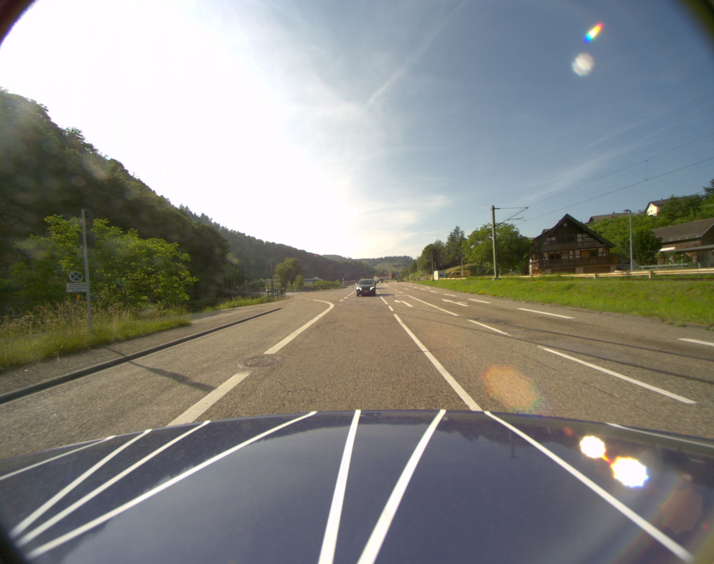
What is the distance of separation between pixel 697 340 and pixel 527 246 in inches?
2047

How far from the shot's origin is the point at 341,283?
2003 inches

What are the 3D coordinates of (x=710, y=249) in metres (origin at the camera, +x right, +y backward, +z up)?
(33.91, -24.13, 3.39)

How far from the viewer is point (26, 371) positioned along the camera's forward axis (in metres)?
4.80

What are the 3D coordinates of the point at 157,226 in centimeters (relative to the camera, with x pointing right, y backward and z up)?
(-5614, -6991, 1614)

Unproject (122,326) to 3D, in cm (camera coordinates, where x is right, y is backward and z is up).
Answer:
(-703, -746, -124)

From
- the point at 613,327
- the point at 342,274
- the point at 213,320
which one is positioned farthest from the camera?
the point at 342,274

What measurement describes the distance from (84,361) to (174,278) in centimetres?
1762

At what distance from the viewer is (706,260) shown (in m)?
27.6

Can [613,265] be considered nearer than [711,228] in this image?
No

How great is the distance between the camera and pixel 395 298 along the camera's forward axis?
19.9 meters

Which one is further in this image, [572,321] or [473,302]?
[473,302]

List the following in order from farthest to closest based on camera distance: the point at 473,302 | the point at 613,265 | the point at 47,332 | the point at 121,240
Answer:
the point at 613,265, the point at 121,240, the point at 473,302, the point at 47,332

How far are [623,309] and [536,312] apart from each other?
265cm

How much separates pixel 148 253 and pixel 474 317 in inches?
787

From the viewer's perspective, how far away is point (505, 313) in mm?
11242

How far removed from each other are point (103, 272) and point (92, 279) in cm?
102

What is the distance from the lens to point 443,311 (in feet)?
39.9

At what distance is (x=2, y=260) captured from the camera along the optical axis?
39983 millimetres

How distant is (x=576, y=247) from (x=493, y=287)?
88.6 feet

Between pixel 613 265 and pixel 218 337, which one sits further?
pixel 613 265

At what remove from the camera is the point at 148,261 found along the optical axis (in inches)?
634

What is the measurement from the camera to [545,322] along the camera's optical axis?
29.2ft
